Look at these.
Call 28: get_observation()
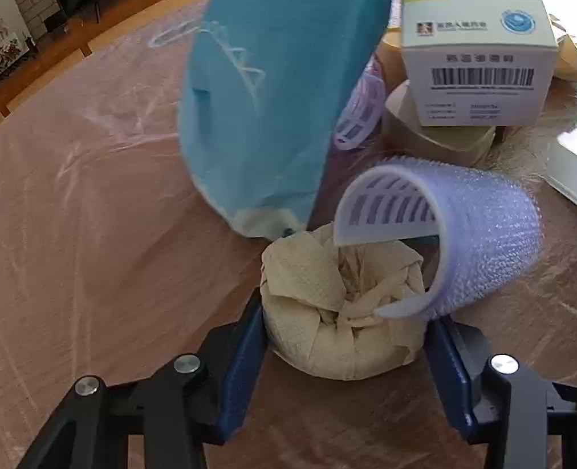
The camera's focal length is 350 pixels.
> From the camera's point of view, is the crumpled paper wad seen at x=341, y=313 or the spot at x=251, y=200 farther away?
The spot at x=251, y=200.
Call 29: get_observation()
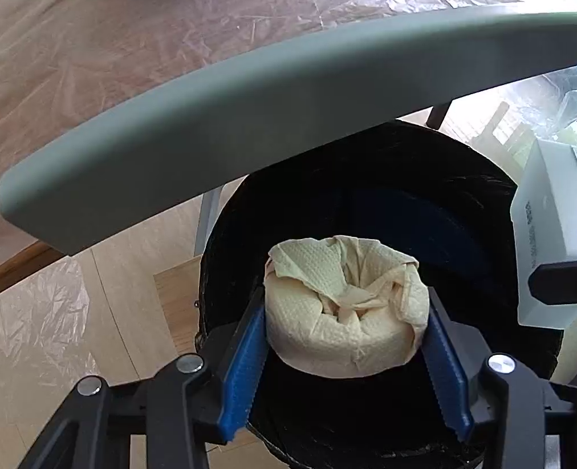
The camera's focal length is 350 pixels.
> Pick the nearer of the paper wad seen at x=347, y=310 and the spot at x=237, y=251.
The paper wad seen at x=347, y=310.
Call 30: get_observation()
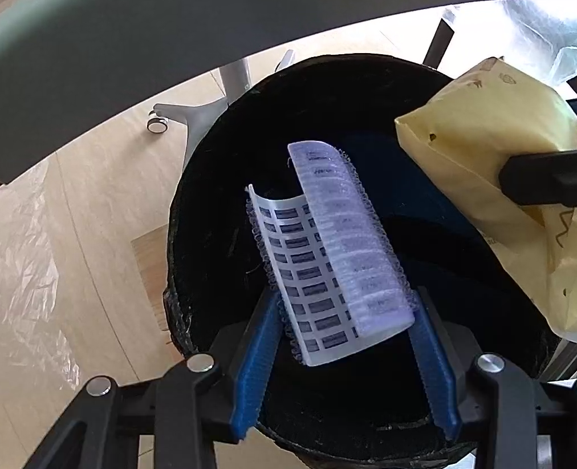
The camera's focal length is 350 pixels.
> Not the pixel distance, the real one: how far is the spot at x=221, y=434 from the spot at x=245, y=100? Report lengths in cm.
15.8 cm.
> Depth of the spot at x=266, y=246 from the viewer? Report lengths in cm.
11.3 cm.
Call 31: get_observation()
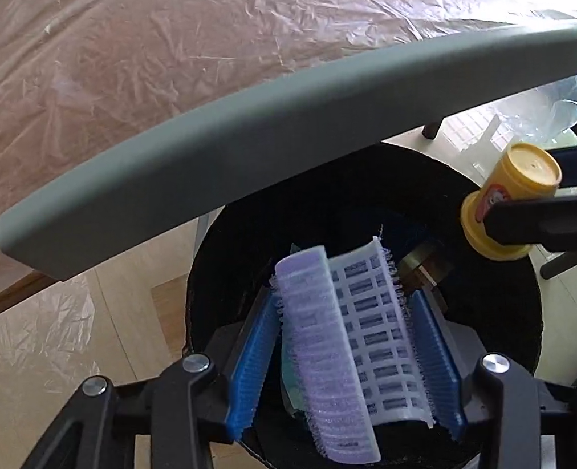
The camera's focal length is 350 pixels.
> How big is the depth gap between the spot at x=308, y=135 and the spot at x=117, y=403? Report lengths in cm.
3.4 cm.
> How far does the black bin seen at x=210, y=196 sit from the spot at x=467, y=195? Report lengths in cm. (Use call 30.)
13.2 cm.
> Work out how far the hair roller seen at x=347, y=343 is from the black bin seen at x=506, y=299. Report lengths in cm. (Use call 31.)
17.2 cm.
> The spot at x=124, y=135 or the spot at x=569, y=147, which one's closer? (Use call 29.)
The spot at x=124, y=135.
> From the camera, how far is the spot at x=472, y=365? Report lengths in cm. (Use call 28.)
7.0 cm.
